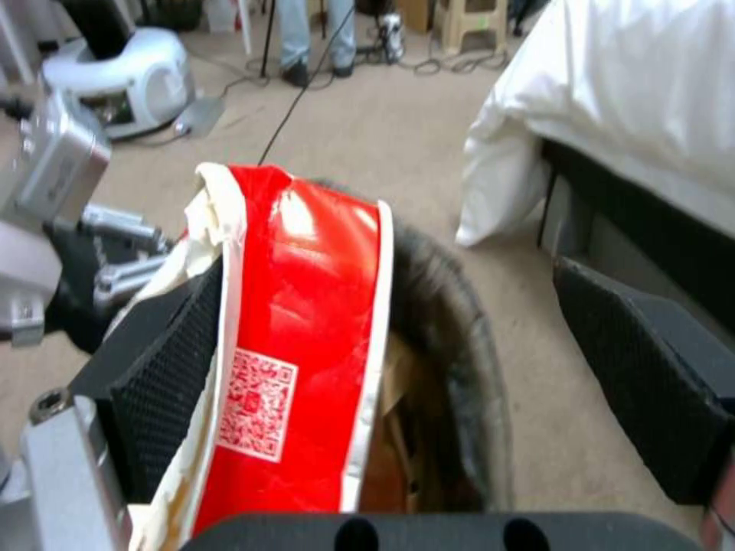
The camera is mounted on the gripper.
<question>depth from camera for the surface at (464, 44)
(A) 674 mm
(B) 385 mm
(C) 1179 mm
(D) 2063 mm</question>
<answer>(D) 2063 mm</answer>
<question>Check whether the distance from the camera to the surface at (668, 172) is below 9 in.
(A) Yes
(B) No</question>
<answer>(B) No</answer>
